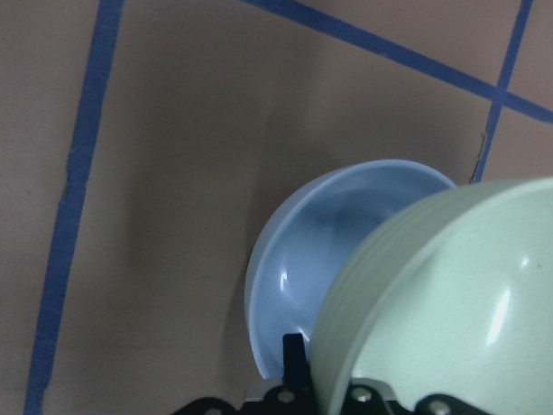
Question: please estimate depth for the blue bowl seen at x=321, y=273
(Unit: inches) No need to be exact. Format: JSON
Answer: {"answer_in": 9}

Question: Please report the distance between the lens and the green bowl seen at x=456, y=300. (Unit: inches) No need to be exact. Format: JSON
Answer: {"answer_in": 6}

Question: How distant is the green bowl seen at x=456, y=300 from the blue bowl seen at x=321, y=273 (inches)? No need to be exact. Format: JSON
Answer: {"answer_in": 4}

